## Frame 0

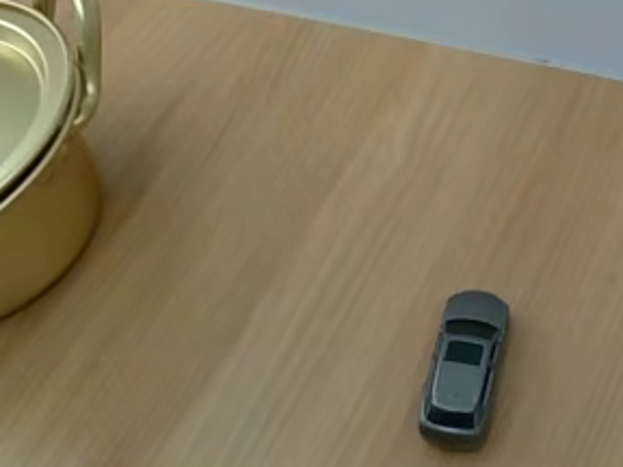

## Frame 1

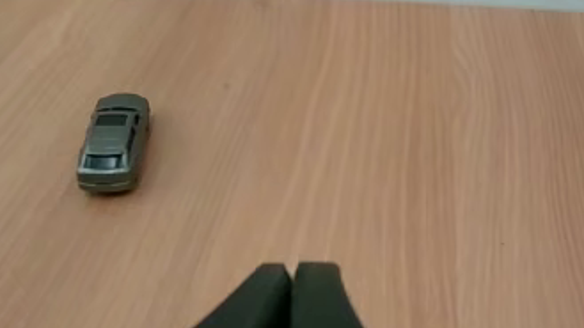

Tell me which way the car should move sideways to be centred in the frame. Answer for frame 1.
Right.
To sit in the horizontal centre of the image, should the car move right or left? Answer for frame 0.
Left.
